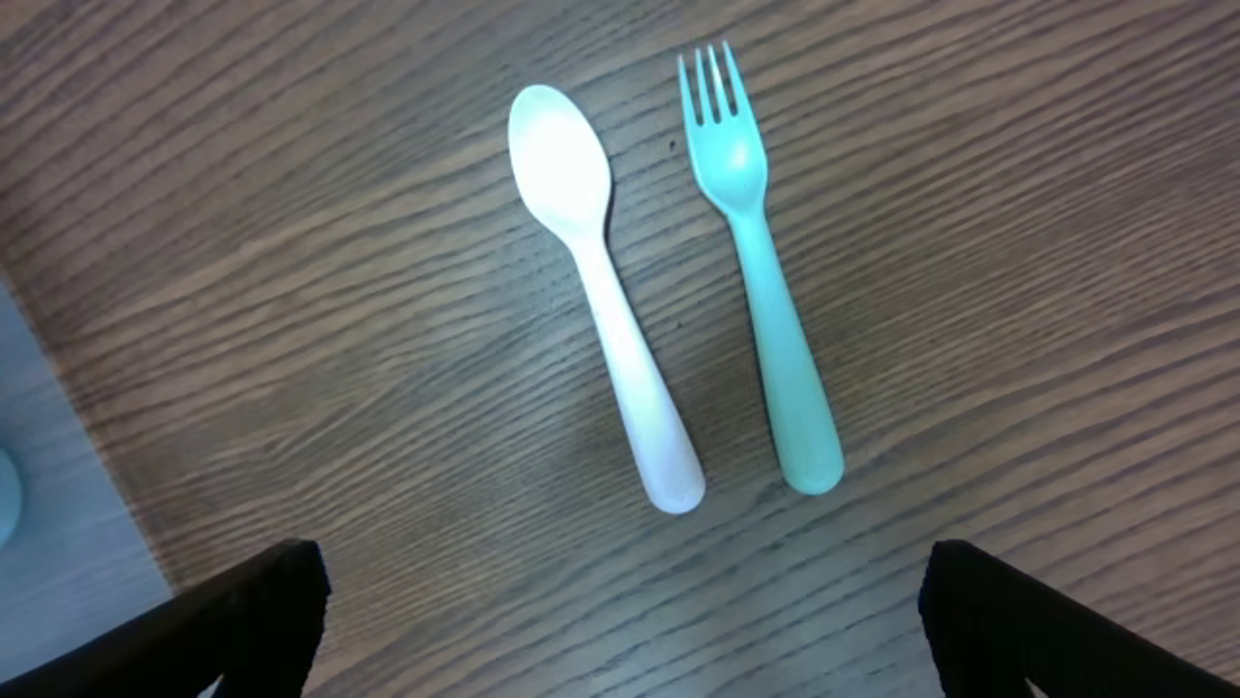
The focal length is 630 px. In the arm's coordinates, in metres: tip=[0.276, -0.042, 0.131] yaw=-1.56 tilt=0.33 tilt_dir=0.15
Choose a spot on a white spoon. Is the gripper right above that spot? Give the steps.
White spoon: pixel (562, 171)
Where the gripper would land: (632, 405)
Offset right in the picture ~ -0.025 m
Offset up in the picture ~ 0.082 m
Picture right, in the arm's axes = (cos(yaw), sin(yaw)) = (cos(-1.56), sin(-1.56)) = (0.011, -1.000)
Picture up, in the arm's axes = (-sin(yaw), cos(yaw)) = (1.000, 0.011)
Move = offset right * picture right + offset up * picture up = -0.025 * (0.011, -1.000) + 0.082 * (1.000, 0.011) = (0.082, 0.026) m
Target = tip + move = (0.276, -0.042) + (0.082, 0.026) = (0.358, -0.016) m
Distance to move = sqrt(0.082**2 + 0.026**2) = 0.086 m
Lined up (within 0.02 m)? 0.086 >= 0.02, so no
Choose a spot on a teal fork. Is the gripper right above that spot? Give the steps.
Teal fork: pixel (725, 138)
Where the gripper would land: (632, 405)
Offset right in the picture ~ 0.031 m
Offset up in the picture ~ 0.094 m
Picture right, in the arm's axes = (cos(yaw), sin(yaw)) = (cos(-1.56), sin(-1.56)) = (0.011, -1.000)
Picture up, in the arm's axes = (-sin(yaw), cos(yaw)) = (1.000, 0.011)
Move = offset right * picture right + offset up * picture up = 0.031 * (0.011, -1.000) + 0.094 * (1.000, 0.011) = (0.094, -0.030) m
Target = tip + move = (0.276, -0.042) + (0.094, -0.030) = (0.370, -0.072) m
Distance to move = sqrt(0.094**2 + (-0.030)**2) = 0.099 m
Lined up (within 0.02 m)? 0.099 >= 0.02, so no
